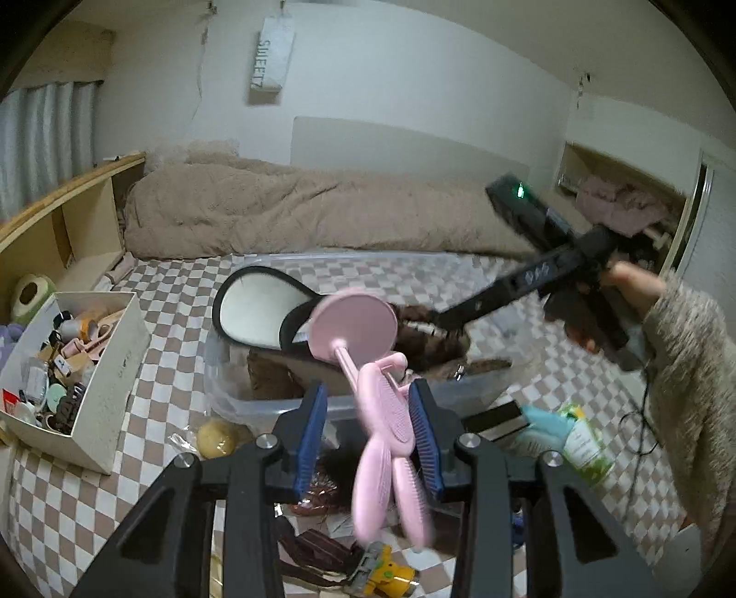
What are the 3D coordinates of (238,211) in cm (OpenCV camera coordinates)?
(-41.1, -30.6, 77.1)

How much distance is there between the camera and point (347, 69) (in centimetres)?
84.2

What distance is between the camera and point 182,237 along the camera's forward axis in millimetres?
689

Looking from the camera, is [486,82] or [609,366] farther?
[486,82]

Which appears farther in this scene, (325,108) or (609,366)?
(325,108)

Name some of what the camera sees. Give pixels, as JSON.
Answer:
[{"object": "clear bin", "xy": [257, 404]}, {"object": "pink bunny-shaped brush", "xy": [384, 414]}]

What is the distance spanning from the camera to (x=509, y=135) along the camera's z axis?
1.057m

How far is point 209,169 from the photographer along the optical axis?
0.726 meters

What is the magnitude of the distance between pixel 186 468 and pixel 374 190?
3.286ft

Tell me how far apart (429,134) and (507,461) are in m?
1.389

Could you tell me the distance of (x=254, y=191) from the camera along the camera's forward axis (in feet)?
2.568

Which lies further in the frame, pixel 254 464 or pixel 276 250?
pixel 276 250

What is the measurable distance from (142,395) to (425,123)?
1.434m

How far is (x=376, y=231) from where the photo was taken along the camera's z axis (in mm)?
886

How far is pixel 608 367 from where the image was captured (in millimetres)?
597

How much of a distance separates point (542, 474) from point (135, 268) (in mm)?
953

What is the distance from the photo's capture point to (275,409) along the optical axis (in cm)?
21.9

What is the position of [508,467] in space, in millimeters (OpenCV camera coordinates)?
(44, 50, 71)
